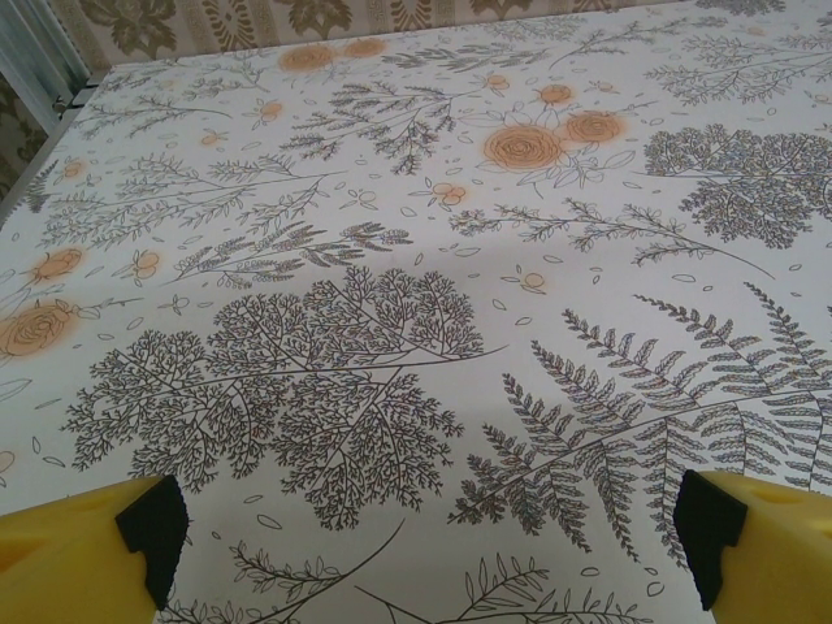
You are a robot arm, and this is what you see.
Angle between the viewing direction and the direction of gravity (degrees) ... 39
